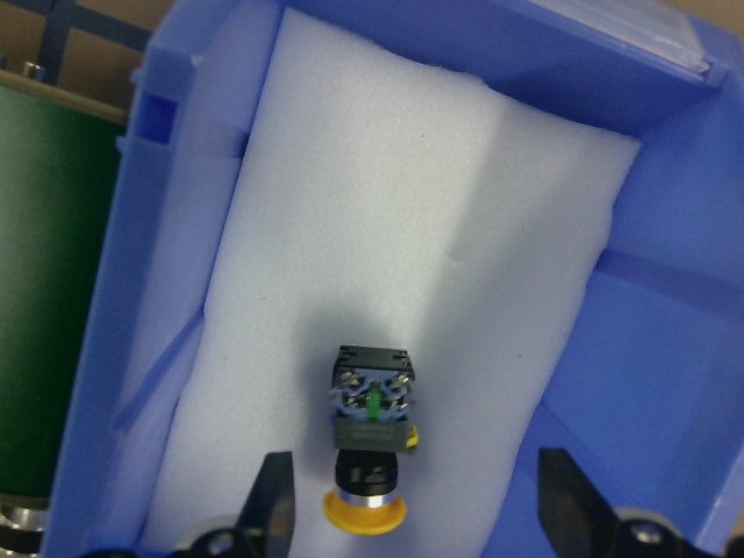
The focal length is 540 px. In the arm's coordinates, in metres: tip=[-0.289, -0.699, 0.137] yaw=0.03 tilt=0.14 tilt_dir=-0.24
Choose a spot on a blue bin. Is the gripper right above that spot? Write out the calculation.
Blue bin: at (642, 400)
Where the gripper would land: (380, 392)
Gap right in the image ≈ 0.100 m
Gap up in the image ≈ 0.001 m
Image right, in the arm's axes = (cos(yaw), sin(yaw)) = (cos(0.03), sin(0.03)) = (1.000, 0.030)
Image up, in the arm's axes = (-sin(yaw), cos(yaw)) = (-0.030, 1.000)
Move = gap right * image right + gap up * image up = 0.100 * (1.000, 0.030) + 0.001 * (-0.030, 1.000) = (0.100, 0.004) m
New position = tip + move = (-0.289, -0.699) + (0.100, 0.004) = (-0.189, -0.695) m
Length of the move = sqrt(0.100^2 + 0.004^2) = 0.100 m
Lined up (within 0.02 m)? 0.100 >= 0.02, so no
